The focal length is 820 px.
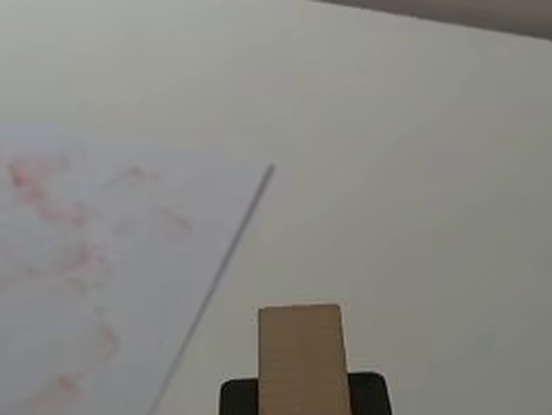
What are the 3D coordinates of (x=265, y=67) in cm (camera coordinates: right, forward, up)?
(-0.5, 38.5, 6.6)

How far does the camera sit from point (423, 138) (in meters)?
0.345

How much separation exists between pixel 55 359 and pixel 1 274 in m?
0.044

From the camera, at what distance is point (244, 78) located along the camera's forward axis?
1.240ft

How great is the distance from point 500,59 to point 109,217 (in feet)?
0.679

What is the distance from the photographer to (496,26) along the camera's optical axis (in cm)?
42.3

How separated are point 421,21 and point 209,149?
5.92 inches

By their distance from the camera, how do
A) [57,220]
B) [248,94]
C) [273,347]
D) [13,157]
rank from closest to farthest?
[273,347]
[57,220]
[13,157]
[248,94]

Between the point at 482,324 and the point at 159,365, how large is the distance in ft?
0.344

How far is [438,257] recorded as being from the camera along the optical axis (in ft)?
0.958

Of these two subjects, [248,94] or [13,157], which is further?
[248,94]

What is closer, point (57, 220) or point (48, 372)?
point (48, 372)

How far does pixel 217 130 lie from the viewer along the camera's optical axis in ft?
1.135

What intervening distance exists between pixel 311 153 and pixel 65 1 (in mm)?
181

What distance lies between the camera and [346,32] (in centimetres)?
41.2

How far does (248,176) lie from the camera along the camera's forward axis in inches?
12.72

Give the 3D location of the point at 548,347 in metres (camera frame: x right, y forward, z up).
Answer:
(0.087, 0.262, -0.044)

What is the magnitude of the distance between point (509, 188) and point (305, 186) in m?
0.080

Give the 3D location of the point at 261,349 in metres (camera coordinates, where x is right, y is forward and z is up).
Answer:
(-0.003, 0.171, -0.029)

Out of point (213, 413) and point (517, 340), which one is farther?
point (517, 340)

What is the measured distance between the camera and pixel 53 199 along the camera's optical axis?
0.310 metres

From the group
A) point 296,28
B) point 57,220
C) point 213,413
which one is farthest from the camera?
point 296,28

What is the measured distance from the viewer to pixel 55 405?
0.239 m
